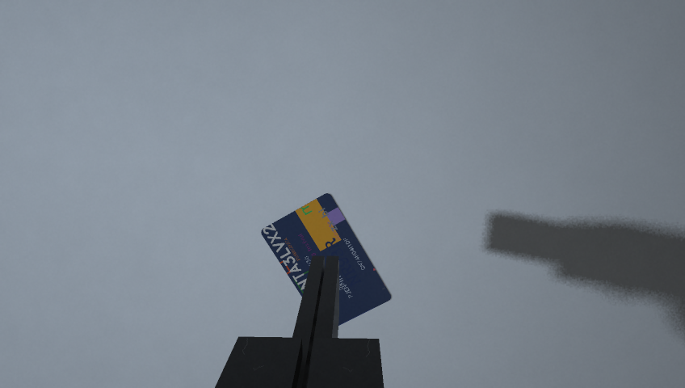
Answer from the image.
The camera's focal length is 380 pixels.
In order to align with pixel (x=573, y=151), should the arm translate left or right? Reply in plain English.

To bring the tool in line with pixel (x=573, y=151), nudge it right.

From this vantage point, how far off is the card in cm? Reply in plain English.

The camera sees the card at a depth of 25.3 cm.

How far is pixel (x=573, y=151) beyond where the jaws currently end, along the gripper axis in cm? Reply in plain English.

Projected onto the approach axis, the distance from the fingertips to pixel (x=573, y=151) comes to 10.9 cm.

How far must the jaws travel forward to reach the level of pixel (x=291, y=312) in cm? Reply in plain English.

The axial distance from the jaws to pixel (x=291, y=312) is 10.6 cm.

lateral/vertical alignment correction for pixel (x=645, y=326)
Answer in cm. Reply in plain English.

The sideways and vertical offset from the gripper's axis to pixel (x=645, y=326) is 20.8 cm right and 8.4 cm down.

